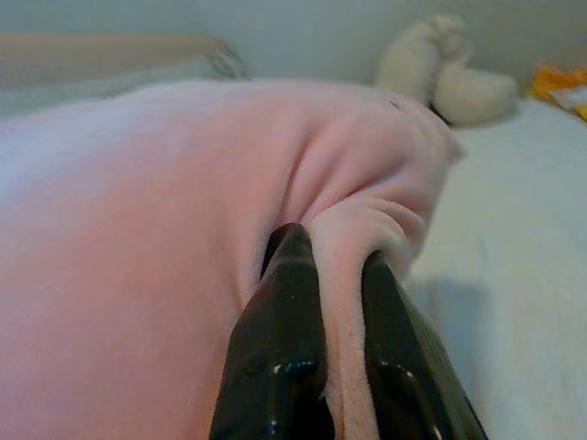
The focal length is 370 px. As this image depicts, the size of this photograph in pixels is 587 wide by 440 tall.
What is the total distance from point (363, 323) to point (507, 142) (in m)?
0.97

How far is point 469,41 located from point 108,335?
3.566 ft

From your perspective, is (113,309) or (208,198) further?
(208,198)

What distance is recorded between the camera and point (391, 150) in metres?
0.13

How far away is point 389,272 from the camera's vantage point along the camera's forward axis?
0.239ft

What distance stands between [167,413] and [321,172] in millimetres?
74

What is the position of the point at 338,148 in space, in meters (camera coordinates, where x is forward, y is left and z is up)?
(0.119, -0.015, 0.022)

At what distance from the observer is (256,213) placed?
0.332 feet

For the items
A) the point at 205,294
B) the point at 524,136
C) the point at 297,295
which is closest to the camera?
the point at 297,295

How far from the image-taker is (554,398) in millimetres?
298

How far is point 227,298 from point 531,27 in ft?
3.86

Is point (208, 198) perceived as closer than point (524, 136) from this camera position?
Yes

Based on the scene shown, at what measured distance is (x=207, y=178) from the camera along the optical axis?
108 mm

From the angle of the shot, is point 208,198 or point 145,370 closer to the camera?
point 145,370

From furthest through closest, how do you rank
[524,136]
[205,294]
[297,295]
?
[524,136] → [205,294] → [297,295]

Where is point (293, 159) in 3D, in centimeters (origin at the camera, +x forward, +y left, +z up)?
(11.3, -0.1, 1.7)

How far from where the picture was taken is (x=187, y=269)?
0.09 m

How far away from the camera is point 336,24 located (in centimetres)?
87.4

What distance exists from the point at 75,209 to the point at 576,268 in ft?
1.68

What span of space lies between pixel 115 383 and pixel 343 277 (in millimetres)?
47

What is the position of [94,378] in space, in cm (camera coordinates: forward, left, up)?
(7.0, 3.7, -3.0)

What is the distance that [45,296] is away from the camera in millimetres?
77

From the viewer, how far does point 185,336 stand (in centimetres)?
7.8
